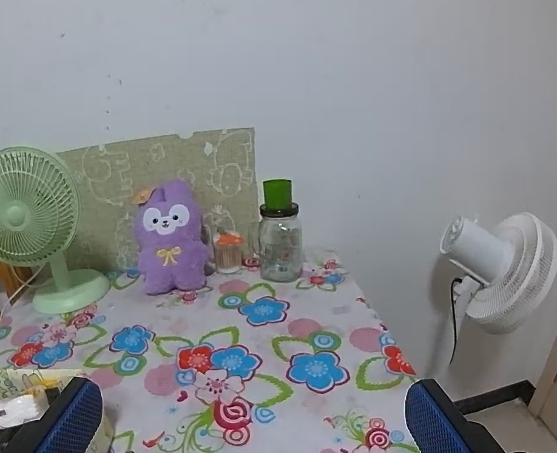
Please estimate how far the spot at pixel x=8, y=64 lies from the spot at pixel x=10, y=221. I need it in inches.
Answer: 15.9 inches or so.
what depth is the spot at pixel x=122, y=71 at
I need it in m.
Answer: Approximately 0.673 metres.
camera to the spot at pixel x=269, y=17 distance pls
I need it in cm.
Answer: Estimated at 68.4 centimetres.
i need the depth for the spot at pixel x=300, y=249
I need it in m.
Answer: About 0.706 metres from the camera.
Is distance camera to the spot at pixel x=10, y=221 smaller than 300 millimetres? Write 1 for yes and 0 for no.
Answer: 0
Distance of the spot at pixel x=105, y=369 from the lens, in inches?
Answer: It's about 18.0 inches away.
